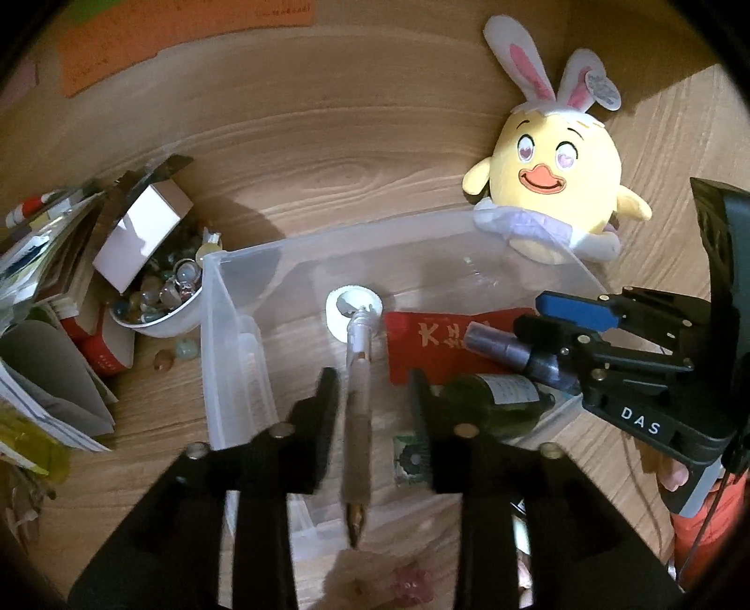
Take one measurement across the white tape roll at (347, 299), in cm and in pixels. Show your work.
Actual size ~ 4.0 cm
Opposite edges: (327, 326), (372, 291)
Apparent size = sqrt((372 - 327)**2 + (326 - 291)**2) = 57 px
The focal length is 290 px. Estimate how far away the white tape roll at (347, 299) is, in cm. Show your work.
Distance from the camera = focal length * actual size / apparent size = 290 * 4.0 / 57 = 20.4 cm
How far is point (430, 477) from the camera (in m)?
0.07
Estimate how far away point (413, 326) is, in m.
0.20
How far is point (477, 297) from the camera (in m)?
0.25
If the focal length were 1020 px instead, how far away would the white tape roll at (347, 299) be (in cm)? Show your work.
Distance from the camera = focal length * actual size / apparent size = 1020 * 4.0 / 57 = 71.6 cm
